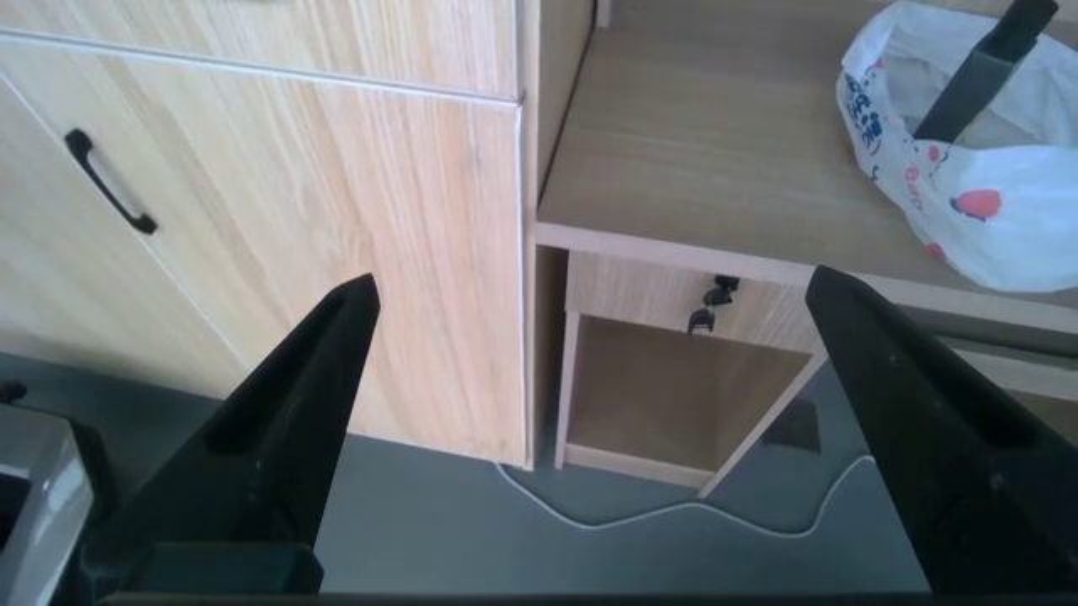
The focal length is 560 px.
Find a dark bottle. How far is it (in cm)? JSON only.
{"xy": [976, 76], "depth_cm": 48.8}
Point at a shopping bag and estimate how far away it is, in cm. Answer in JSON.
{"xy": [960, 192], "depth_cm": 41.1}
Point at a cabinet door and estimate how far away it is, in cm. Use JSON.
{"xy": [304, 253], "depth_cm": 58.1}
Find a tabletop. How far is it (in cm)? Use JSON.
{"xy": [708, 152], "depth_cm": 54.1}
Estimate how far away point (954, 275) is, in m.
0.464
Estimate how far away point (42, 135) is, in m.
0.516
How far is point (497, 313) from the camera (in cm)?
60.9
